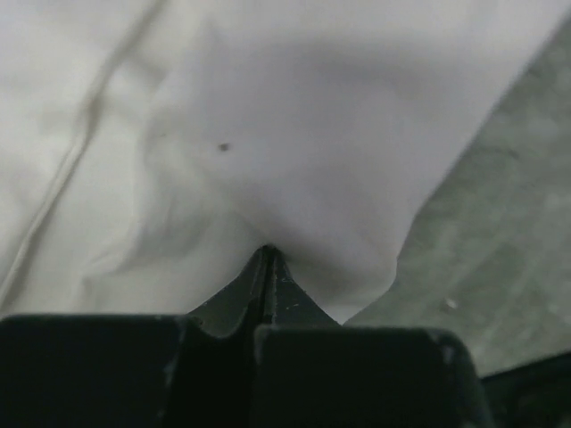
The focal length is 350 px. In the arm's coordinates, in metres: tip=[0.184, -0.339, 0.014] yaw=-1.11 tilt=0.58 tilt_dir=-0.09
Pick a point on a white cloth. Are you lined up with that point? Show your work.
White cloth: pixel (181, 135)
Spot straight below the gripper: (267, 253)
Error right in the image: about -0.031 m
Error up in the image: about 0.051 m
Image right, in the arm's axes = (cos(yaw), sin(yaw)) = (cos(-1.11), sin(-1.11)) = (0.445, -0.896)
Image up, in the arm's axes = (-sin(yaw), cos(yaw)) = (0.896, 0.445)
Move = error right * image right + error up * image up = -0.031 * (0.445, -0.896) + 0.051 * (0.896, 0.445) = (0.032, 0.050) m
New position = tip + move = (0.184, -0.339) + (0.032, 0.050) = (0.216, -0.289) m
Distance to move = sqrt(0.032^2 + 0.050^2) = 0.059 m
Lined up (within 0.02 m)? 0.059 >= 0.02, so no
